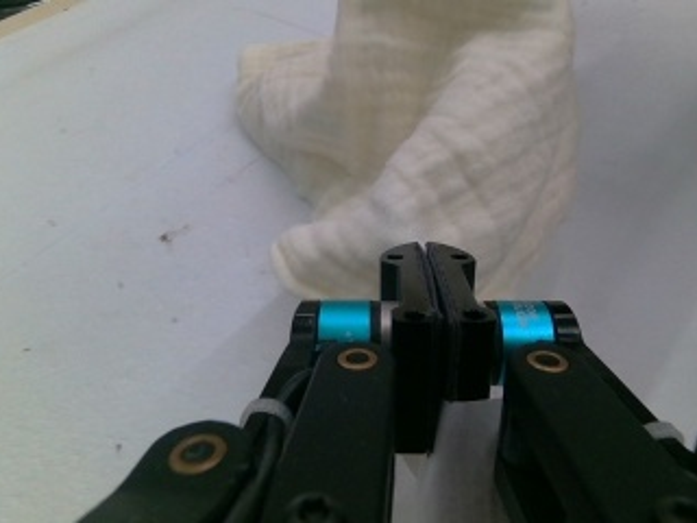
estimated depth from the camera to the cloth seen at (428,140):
0.137 m
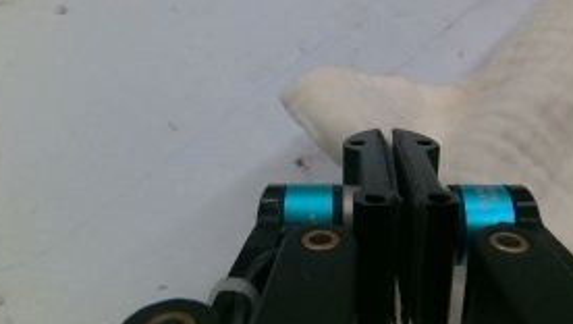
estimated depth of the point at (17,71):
0.224 m
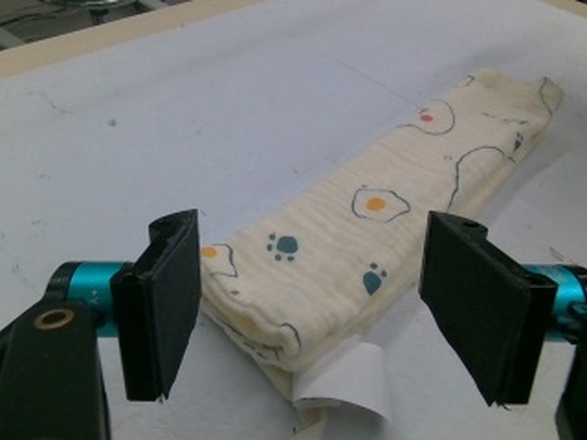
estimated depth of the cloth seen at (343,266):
0.178 m
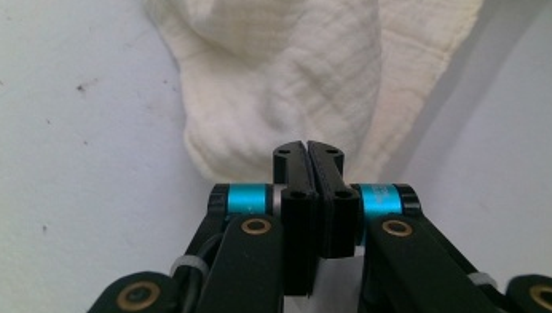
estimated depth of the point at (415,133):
0.170 m
